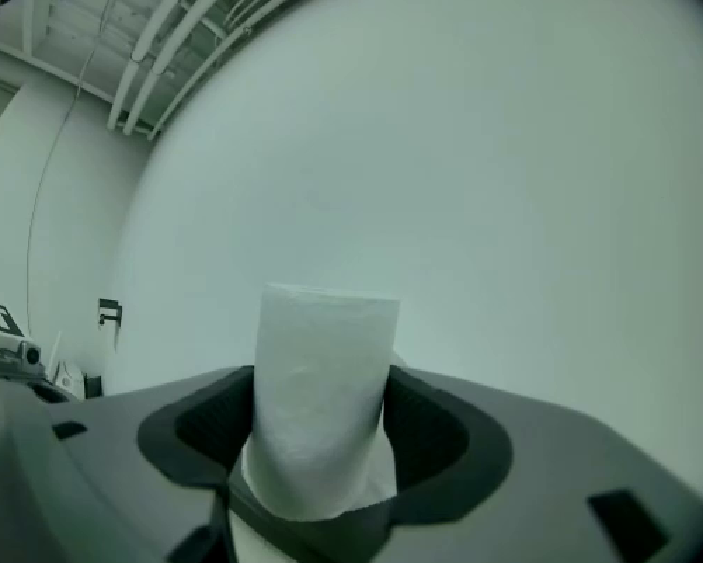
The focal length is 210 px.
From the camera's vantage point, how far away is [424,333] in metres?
0.155

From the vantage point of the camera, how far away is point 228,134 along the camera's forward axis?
38.1 centimetres

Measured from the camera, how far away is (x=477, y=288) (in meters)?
0.144

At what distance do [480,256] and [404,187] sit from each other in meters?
0.086

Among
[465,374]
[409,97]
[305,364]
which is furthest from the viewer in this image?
[409,97]

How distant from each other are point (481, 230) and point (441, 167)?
6.7 cm

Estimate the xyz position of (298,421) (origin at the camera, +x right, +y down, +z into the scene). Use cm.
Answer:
(-2.1, 6.2, 8.2)

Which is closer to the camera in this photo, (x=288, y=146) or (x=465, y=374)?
(x=465, y=374)

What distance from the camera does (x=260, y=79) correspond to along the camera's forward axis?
388 mm

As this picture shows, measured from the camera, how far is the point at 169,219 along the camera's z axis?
45.1cm

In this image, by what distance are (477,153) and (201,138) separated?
29.64 inches

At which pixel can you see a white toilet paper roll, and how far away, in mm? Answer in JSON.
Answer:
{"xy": [319, 403], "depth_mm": 82}

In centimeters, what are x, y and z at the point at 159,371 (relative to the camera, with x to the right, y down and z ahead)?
(-40.6, 20.7, 33.2)

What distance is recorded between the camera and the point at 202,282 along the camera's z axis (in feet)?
0.967

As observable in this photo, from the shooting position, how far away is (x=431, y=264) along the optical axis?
0.528ft

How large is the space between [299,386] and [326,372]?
1.3cm

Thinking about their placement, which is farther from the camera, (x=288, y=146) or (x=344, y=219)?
(x=288, y=146)

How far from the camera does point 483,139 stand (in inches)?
6.06
